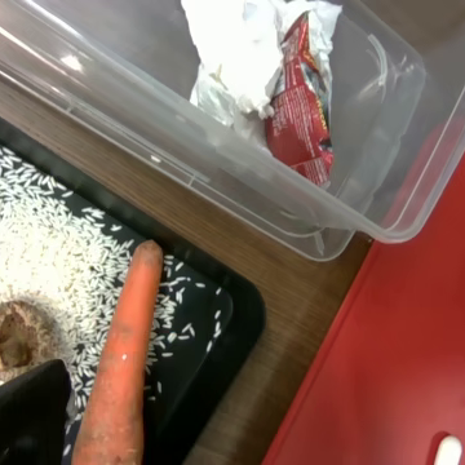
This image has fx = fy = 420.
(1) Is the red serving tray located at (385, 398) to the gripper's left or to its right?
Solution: right
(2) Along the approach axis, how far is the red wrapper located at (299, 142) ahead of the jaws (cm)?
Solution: 17.9 cm
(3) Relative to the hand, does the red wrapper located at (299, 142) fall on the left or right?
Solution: right
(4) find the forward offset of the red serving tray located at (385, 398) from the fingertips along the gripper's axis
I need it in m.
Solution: 0.163 m
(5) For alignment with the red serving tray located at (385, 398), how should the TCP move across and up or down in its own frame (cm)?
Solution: right: 8.3 cm; down: 18.4 cm
